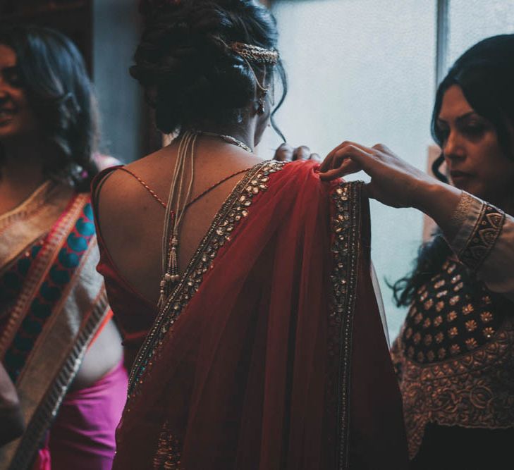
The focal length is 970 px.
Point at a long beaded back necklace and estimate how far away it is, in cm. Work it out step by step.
Position in the image: (181, 206)
Edges: (158, 306), (201, 132)
Size in the image = √((201 − 158)² + (306 − 132)²) = 179 px
Real size ≈ 28.0 cm
Distance from the camera = focal length × real size / size in the image = 970 × 28.0 / 179 = 151.7 cm
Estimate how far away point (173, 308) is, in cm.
147.6
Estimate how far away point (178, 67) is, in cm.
153.1
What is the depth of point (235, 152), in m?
1.552
